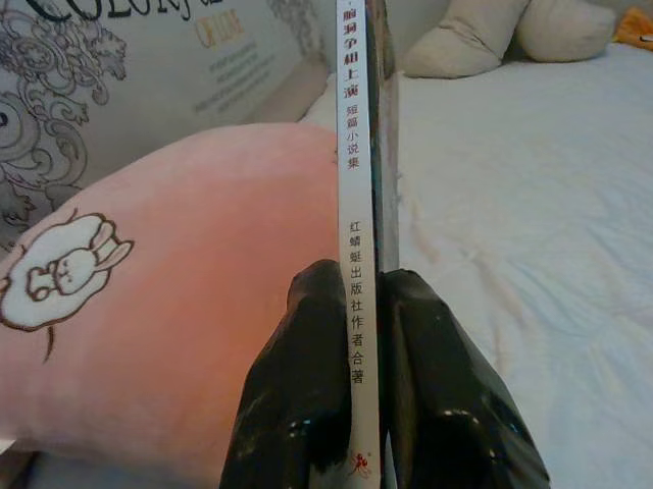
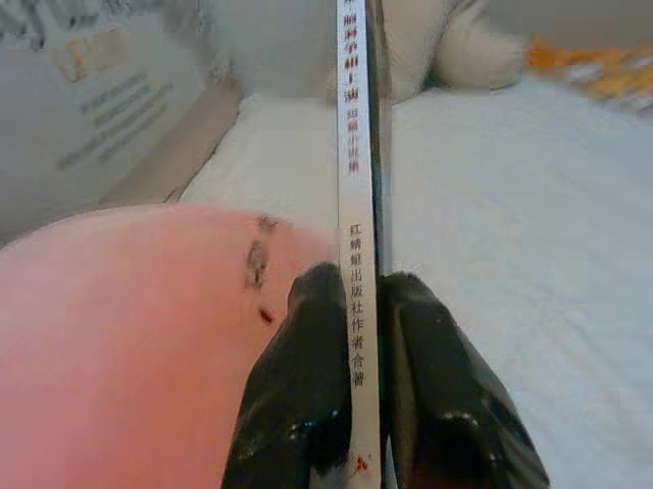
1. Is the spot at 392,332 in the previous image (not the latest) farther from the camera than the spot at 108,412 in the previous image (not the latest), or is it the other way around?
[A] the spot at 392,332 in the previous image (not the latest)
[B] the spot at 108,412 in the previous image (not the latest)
[B] the spot at 108,412 in the previous image (not the latest)
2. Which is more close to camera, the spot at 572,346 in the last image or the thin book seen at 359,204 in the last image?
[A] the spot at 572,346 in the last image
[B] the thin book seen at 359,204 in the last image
[B] the thin book seen at 359,204 in the last image
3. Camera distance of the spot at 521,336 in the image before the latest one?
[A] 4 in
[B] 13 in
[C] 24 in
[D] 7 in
[B] 13 in
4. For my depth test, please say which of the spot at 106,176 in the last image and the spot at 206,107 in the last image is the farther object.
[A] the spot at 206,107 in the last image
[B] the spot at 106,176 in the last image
[A] the spot at 206,107 in the last image
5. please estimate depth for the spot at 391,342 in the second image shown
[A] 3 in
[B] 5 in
[A] 3 in
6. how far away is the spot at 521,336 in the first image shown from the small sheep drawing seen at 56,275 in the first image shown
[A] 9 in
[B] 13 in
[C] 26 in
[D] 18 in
[B] 13 in
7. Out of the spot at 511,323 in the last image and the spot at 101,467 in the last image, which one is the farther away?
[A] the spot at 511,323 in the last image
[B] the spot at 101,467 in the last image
[A] the spot at 511,323 in the last image
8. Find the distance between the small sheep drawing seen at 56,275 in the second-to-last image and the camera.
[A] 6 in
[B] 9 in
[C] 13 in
[B] 9 in
